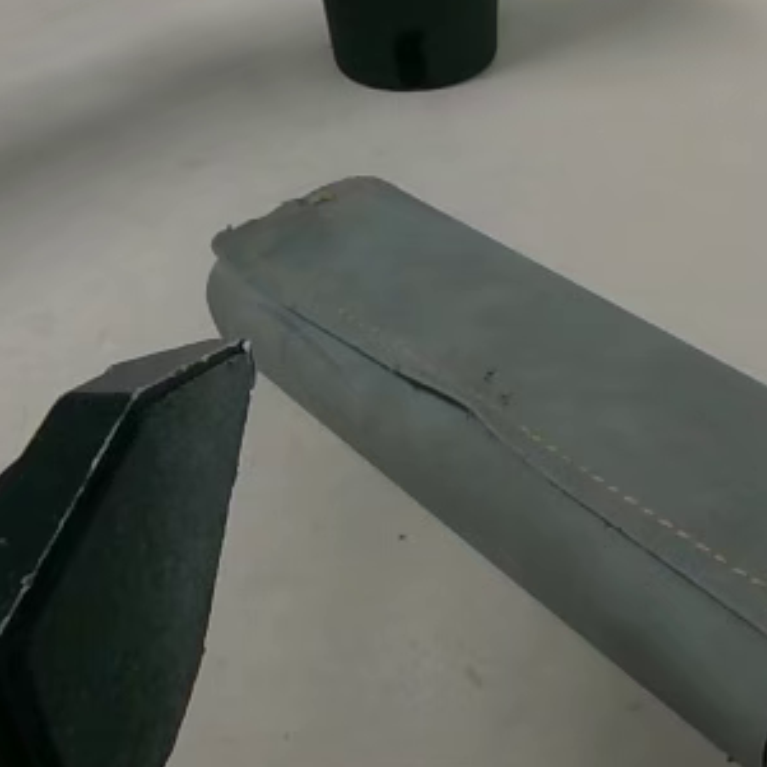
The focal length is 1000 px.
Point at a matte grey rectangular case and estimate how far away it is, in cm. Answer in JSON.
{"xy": [572, 449], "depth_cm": 16.6}
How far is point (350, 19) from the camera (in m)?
0.333
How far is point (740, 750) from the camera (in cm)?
14.6
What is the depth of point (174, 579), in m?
0.081
